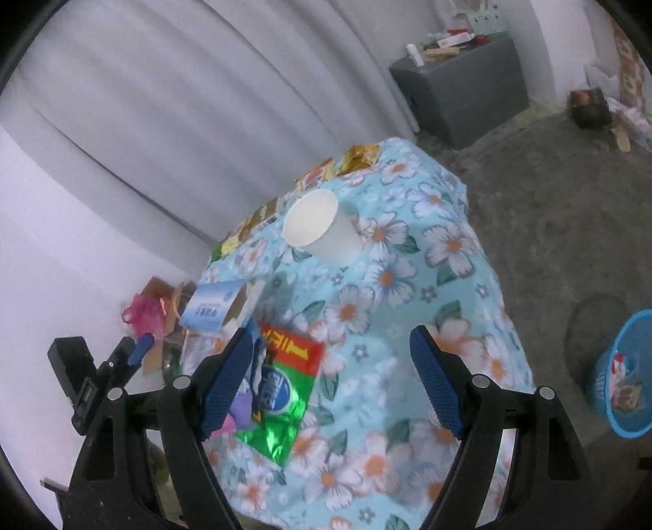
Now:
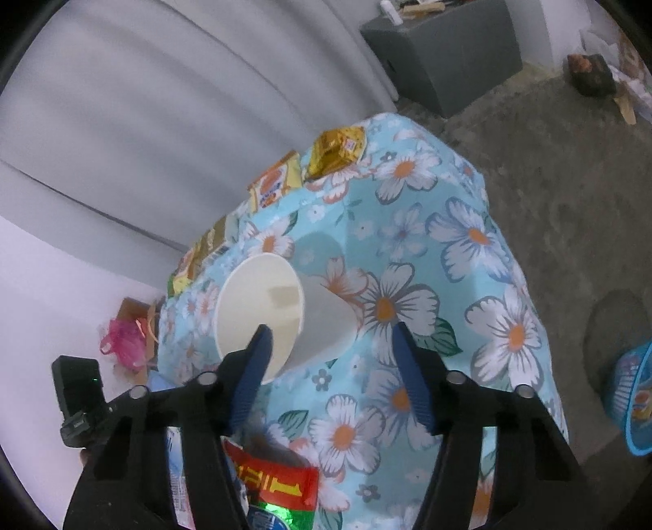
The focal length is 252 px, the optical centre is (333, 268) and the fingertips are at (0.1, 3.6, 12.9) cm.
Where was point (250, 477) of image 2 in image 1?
[273, 338]
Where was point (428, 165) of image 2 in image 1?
[412, 166]
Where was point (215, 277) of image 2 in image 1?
[264, 236]
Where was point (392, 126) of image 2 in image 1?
[397, 145]
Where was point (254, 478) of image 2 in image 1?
[276, 339]
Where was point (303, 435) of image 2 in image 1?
[319, 319]
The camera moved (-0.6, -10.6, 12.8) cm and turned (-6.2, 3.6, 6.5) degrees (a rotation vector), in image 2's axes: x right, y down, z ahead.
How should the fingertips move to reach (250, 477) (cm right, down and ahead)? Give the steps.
Match in image 1: (273, 338)
Lens distortion: too large to triangulate
Depth by eye ≈ 13.7 cm
Right of the camera ≈ -6.5 cm
Down from the camera ≈ 16.3 cm
From the fingertips = (right, down, depth) − fingertips = (-6.5, 16.3, 13.7) − (0.1, 3.6, 12.9) = (-6.6, 12.7, 0.8) cm
Would the fingertips close on that exact spot? no
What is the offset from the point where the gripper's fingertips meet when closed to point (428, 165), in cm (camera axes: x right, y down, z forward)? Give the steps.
Match in image 1: (412, 166)
Lens distortion: large, but it mostly cancels out here
With the camera's turn undone = (412, 166) rotated by (6.2, -3.6, -6.5) degrees = (385, 127)
Shift in x = 385 − 428 = -43 px
Pixels from centre = 385 − 333 = 52 px
Depth = (focal length × move right − pixels from centre × move ahead) ÷ shift = (252 × (-0.6) − 52 × 12.8) ÷ (-43) = (-151.2 − 665.6) ÷ (-43) = -816.8 ÷ (-43) = 19.0 cm
Right of the camera ≈ 8.0 cm
Down from the camera ≈ -8.7 cm
From the fingertips = (right, down, depth) − fingertips = (8.0, -8.7, 19.0) − (0.1, 3.6, 12.9) = (7.9, -12.3, 6.1) cm
Would the fingertips close on that exact spot? no
